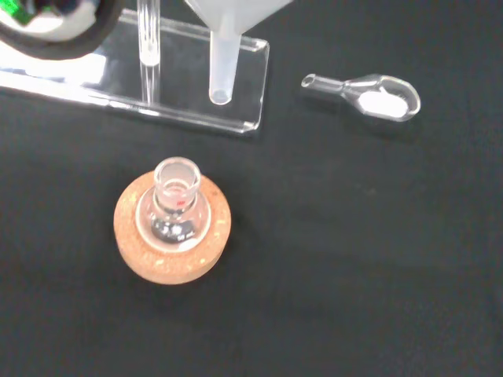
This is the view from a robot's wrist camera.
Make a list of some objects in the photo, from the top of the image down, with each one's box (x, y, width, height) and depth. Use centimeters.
clear acrylic stand: [0, 0, 270, 134]; 40.8 cm
clear glass tube: [138, 0, 22, 66]; 35.2 cm
clear glass tube: [301, 74, 119, 48]; 43.0 cm
clear glass flask: [136, 157, 75, 96]; 29.9 cm

